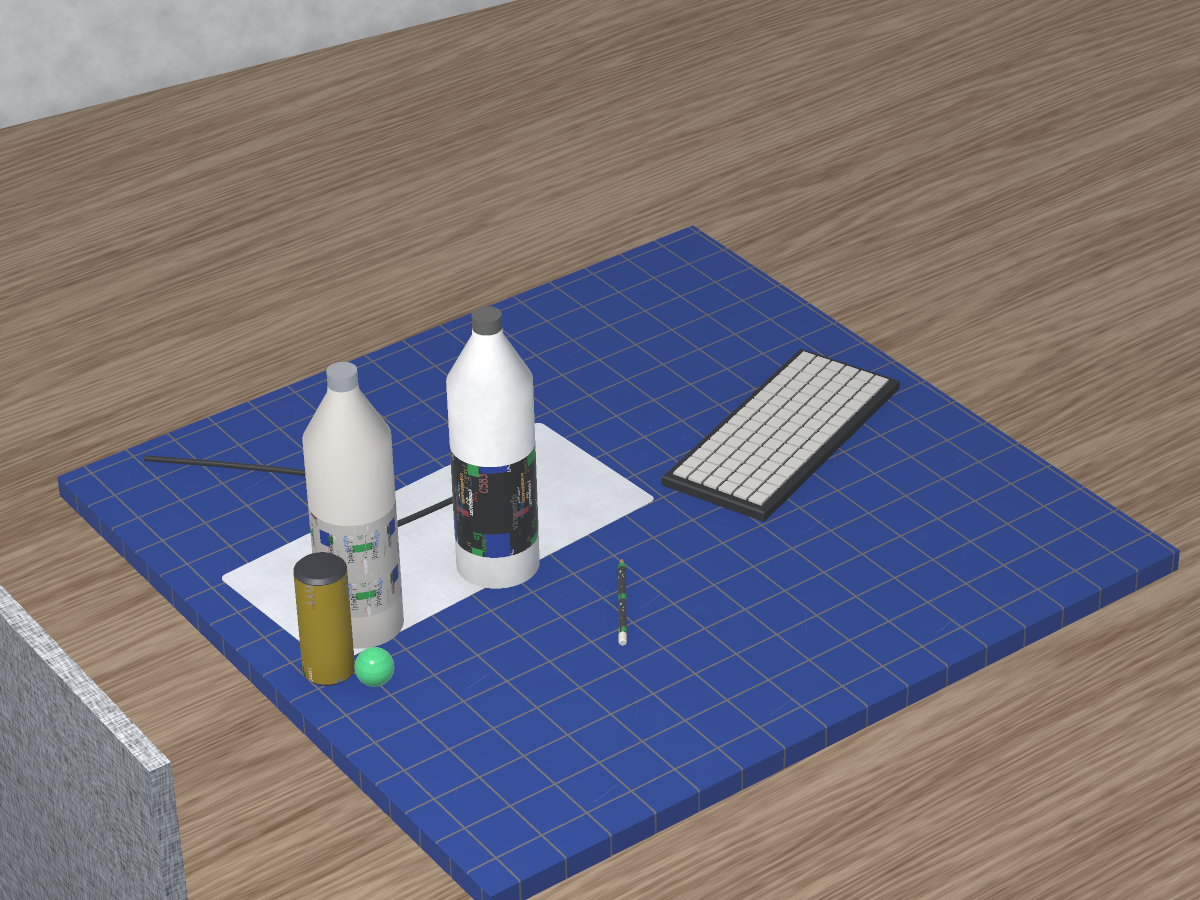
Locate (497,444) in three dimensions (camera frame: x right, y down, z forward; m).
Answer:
(-0.104, -0.006, 3.226)

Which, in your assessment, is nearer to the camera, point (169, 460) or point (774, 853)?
point (169, 460)

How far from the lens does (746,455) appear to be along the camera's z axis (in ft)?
11.46

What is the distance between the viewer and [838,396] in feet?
11.76

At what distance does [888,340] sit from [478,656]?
186.1 cm

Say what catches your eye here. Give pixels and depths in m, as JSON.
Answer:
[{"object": "bottle", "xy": [356, 503], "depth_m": 3.148}, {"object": "pen", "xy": [622, 603], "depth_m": 3.292}]

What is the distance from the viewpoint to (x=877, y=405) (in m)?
3.58

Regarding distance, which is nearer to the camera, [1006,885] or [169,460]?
[169,460]

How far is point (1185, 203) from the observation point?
5294 mm

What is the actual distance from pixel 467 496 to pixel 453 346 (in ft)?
1.55

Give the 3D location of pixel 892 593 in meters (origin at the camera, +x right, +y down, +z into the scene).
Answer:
(0.304, 0.149, 3.311)

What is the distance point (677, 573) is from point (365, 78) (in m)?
2.54

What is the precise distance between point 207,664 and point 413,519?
0.99 meters

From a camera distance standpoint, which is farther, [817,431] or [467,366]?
[817,431]

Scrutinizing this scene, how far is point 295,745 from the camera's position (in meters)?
4.19

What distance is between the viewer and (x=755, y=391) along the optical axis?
3.60 meters

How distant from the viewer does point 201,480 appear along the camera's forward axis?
350.1 centimetres

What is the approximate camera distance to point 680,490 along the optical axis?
136.33 inches
